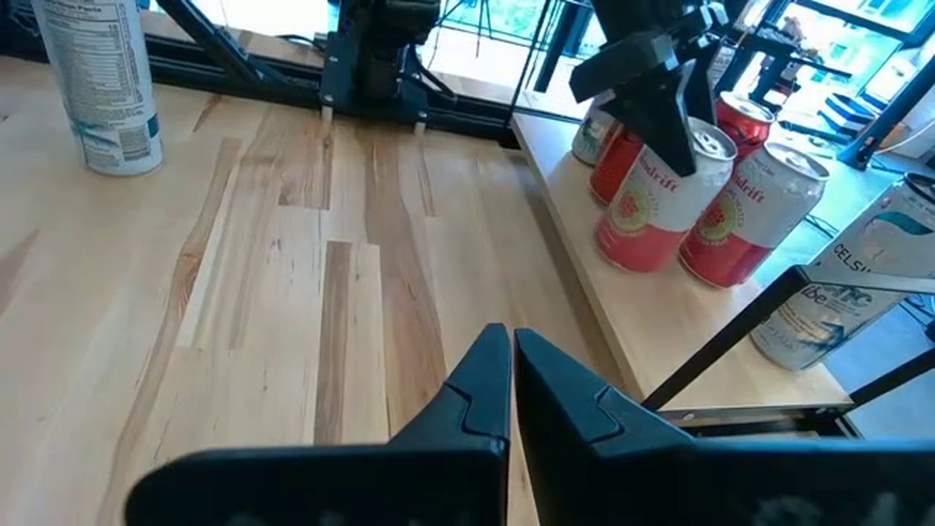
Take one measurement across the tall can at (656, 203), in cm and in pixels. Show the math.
Actual size: about 13.1 cm
Endpoints: (614, 263), (712, 126)
Size in pixels = sqrt((712 - 614)^2 + (263 - 126)^2) = 168 px
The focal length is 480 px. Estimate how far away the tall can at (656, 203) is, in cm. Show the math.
Distance = focal length * actual size / size in pixels = 480 * 13.1 / 168 = 37.4 cm
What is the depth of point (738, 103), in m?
0.447
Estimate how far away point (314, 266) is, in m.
0.376
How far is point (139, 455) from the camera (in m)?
0.247
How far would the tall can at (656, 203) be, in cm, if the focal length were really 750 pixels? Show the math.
Distance = focal length * actual size / size in pixels = 750 * 13.1 / 168 = 58.5 cm
